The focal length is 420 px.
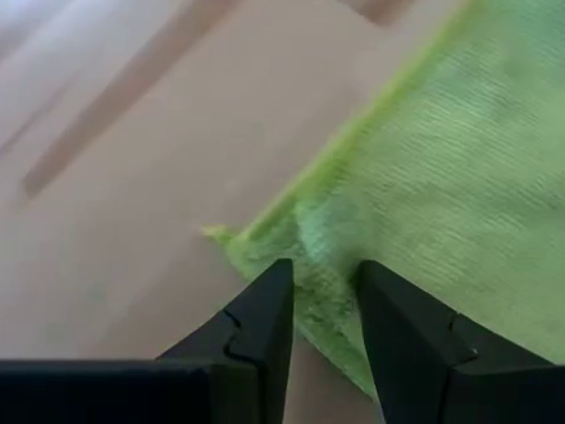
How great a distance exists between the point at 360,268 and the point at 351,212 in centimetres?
1.6

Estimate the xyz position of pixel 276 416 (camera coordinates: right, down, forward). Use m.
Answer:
(-0.001, 0.037, 0.075)

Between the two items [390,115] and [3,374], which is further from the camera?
[390,115]

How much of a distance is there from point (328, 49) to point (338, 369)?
0.301 feet

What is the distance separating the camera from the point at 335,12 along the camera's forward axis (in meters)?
0.129

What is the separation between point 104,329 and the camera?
108mm

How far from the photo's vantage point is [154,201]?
0.116m

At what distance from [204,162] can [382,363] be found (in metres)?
0.070

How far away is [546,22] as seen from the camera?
0.124 meters

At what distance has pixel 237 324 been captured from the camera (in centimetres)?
6.9

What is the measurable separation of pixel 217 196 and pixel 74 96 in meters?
0.053

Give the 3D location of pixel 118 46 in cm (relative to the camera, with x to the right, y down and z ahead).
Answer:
(-5.0, -5.0, 12.7)

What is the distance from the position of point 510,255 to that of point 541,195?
19mm

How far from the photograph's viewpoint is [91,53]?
0.416ft

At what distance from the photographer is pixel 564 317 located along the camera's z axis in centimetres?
10.5

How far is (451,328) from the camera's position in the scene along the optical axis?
68 millimetres

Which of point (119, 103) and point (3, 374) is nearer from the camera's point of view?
point (3, 374)

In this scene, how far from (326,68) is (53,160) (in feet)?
0.274

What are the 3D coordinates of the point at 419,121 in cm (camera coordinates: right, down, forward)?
(4.0, -2.7, 11.9)

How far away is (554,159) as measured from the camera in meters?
0.115
